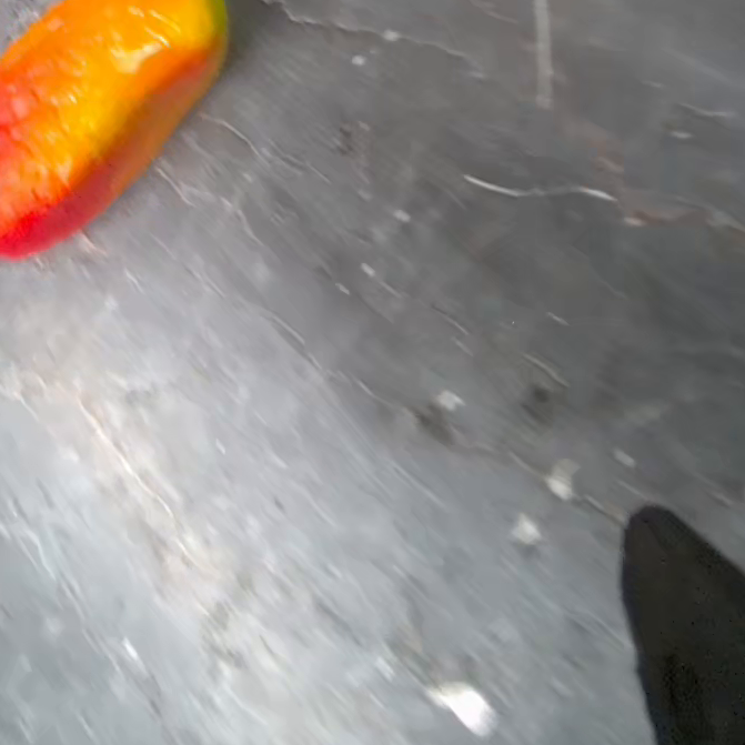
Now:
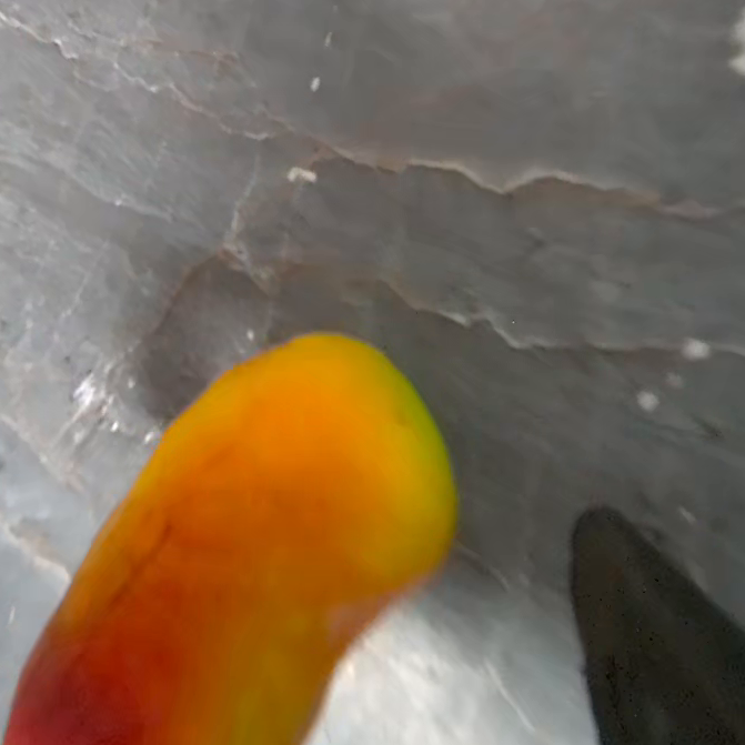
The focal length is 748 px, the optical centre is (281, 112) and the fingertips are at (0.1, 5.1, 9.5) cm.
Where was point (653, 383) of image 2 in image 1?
[363, 52]
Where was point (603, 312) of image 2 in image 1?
[346, 8]
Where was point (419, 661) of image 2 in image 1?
[194, 192]
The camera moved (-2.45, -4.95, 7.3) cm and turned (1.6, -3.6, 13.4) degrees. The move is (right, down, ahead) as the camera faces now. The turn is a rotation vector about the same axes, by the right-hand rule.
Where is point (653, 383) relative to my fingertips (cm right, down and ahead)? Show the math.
Match in image 1: (363, 52)
Lens distortion: small
Corrected for the turn = (363, 52) rotated by (-1.6, 3.6, -13.4) degrees = (396, 49)
Disparity in y = 49 - 383 = -334 px
Pixels from centre = 49 - 112 = -63 px
Depth = (focal length × move down - pixels from centre × move ahead) / disparity = (748 × (-4.95) - (-63) × 7.3) / (-334) = (-3702.6 - (-459.9)) / (-334) = -3242.7 / (-334) = 9.7 cm
Right of the camera ≈ 4.8 cm
Down from the camera ≈ 3.3 cm
Offset = (right, down, depth) - fingertips = (4.8, 3.3, 9.7) - (0.1, 5.1, 9.5) = (4.7, -1.8, 0.2) cm
If I closed now, would that point be between the fingertips? maybe
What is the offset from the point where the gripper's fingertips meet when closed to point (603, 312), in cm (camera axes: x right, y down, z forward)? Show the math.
Match in image 1: (346, 8)
Lens distortion: small, but non-square pixels can throw off triangulation
Depth by eye ≈ 10.7 cm
Right of the camera ≈ 4.6 cm
Down from the camera ≈ 2.7 cm
Offset = (right, down, depth) - fingertips = (4.6, 2.7, 10.7) - (0.1, 5.1, 9.5) = (4.5, -2.4, 1.2) cm
If I closed now, would that point be between the fingertips? no
